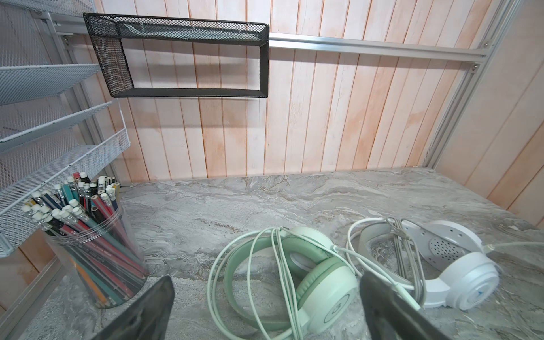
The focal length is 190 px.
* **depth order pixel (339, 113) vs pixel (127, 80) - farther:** Pixel (339, 113)
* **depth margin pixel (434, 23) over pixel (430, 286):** 11 inches
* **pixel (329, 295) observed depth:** 10 inches
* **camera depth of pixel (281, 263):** 12 inches
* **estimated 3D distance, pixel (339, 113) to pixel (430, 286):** 20 inches
